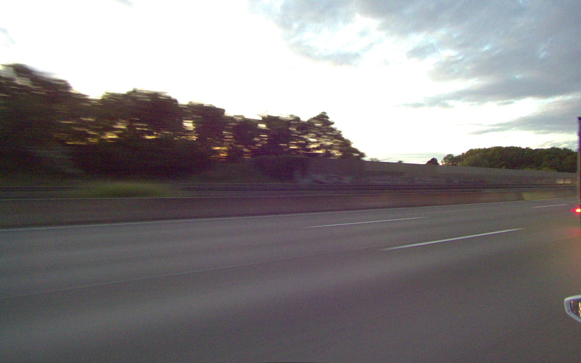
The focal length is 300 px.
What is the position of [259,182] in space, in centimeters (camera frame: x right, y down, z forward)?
(-445, -11, 4001)

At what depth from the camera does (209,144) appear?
125 ft

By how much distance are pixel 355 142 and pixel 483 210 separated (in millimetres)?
46705

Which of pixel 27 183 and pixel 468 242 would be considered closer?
pixel 468 242

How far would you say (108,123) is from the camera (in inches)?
1329

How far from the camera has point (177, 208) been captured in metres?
12.0

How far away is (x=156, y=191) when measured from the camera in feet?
44.3

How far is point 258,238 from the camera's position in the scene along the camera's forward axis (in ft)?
26.1

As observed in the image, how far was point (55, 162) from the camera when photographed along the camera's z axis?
29.5 m

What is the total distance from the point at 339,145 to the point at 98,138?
38429 mm

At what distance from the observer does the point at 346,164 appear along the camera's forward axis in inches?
1814

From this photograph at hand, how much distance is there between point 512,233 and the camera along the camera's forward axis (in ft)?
29.7

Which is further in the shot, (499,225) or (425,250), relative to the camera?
(499,225)

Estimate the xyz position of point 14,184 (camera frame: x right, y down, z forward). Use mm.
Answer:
(-24933, 76, 26758)

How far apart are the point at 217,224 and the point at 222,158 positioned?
35.0 meters

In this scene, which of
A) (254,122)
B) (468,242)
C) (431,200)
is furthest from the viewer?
(254,122)

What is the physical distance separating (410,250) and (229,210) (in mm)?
8330

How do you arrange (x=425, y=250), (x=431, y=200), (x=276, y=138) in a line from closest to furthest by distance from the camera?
(x=425, y=250) < (x=431, y=200) < (x=276, y=138)

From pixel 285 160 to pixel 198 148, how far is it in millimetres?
12139

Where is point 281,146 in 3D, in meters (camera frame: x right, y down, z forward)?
(-1.81, -5.97, 49.36)

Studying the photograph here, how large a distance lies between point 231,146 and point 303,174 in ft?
41.3

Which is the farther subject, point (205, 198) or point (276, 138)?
point (276, 138)

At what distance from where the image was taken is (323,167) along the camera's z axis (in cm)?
4369
